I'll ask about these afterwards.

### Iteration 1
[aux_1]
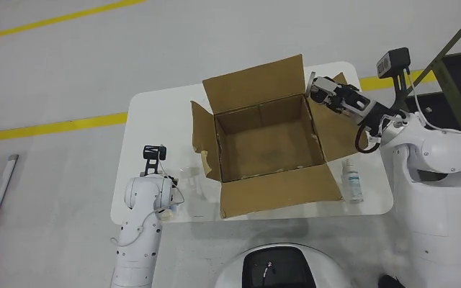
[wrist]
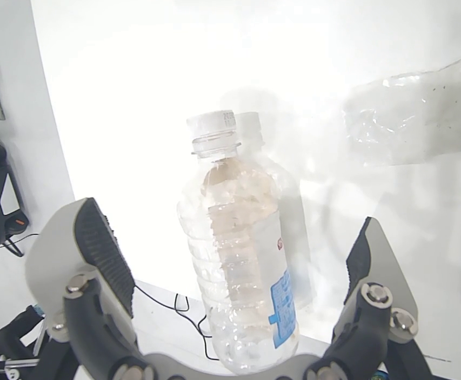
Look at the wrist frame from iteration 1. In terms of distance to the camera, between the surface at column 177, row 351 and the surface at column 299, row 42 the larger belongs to the surface at column 177, row 351.

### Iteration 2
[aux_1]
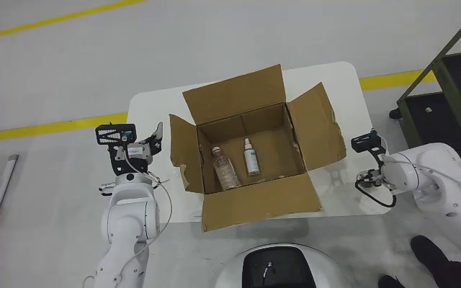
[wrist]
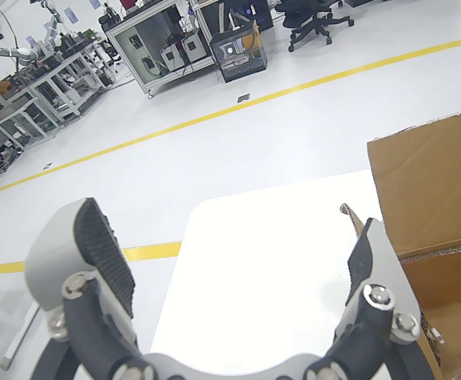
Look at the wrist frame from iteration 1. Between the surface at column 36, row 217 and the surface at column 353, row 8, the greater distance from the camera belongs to the surface at column 36, row 217.
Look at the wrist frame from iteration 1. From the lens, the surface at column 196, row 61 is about 33.2 cm away.
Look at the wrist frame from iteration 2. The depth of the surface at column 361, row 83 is 186.4 cm.
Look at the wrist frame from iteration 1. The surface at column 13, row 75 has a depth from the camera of 122.6 cm.
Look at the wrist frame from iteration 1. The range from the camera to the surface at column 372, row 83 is 26.2 cm.
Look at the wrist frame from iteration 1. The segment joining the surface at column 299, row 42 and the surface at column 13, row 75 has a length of 152.2 cm.
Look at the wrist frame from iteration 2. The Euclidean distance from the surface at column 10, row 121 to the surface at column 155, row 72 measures 318.2 cm.
